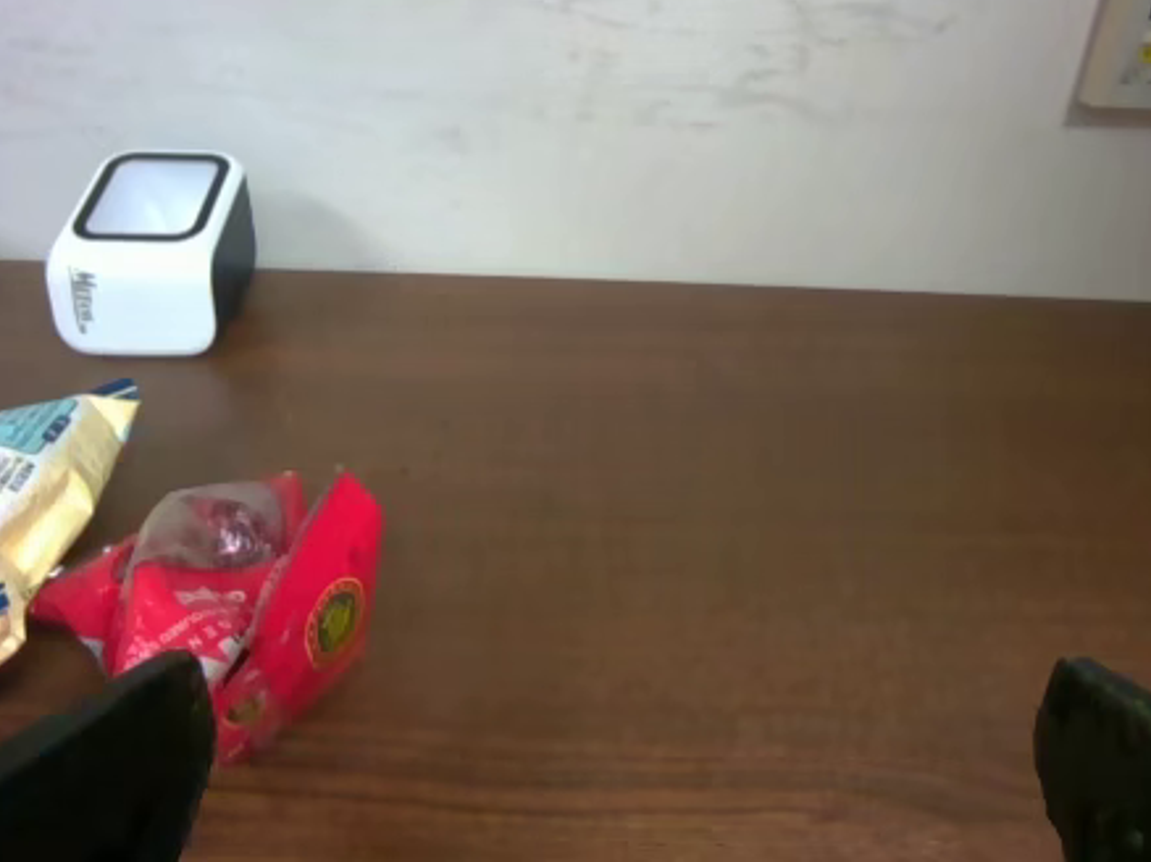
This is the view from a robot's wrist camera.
> How broad is the small white box at pixel <151, 256>, in centimeters?
11.6 centimeters
